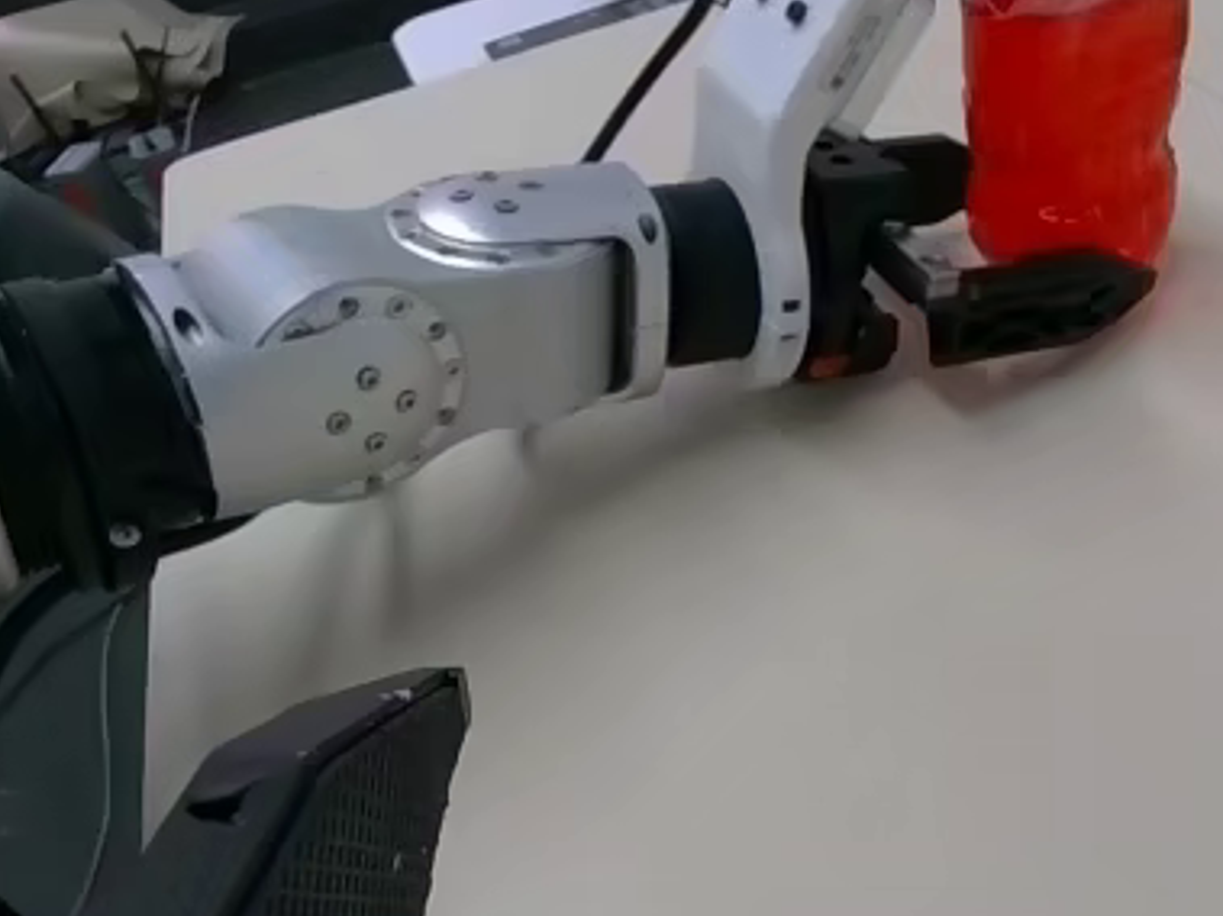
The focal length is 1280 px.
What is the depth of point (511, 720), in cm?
30.5
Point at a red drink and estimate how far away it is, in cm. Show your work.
Pixel: (1072, 75)
Edge pixels: (969, 109), (1172, 109)
Size in the image = 1172 − 969 = 203 px
Physical size ≈ 5.6 cm
Depth = focal length × physical size ÷ size in the image = 1280 × 5.6 ÷ 203 = 35.3 cm
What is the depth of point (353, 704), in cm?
9.2
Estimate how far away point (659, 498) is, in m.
0.354
